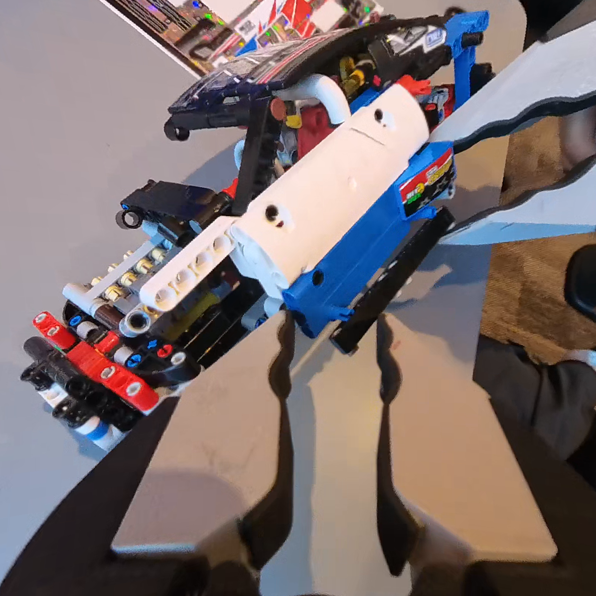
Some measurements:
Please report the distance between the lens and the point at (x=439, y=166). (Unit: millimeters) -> I'd say 171 millimeters.
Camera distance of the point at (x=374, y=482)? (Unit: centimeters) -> Close to 21.6 centimeters.
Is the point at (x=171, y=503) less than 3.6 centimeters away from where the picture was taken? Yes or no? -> No.
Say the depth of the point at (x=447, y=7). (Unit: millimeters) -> 362 millimeters or so.
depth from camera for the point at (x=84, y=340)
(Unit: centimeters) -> Around 14.1 centimeters.
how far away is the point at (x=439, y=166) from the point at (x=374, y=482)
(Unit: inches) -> Roughly 6.5 inches.
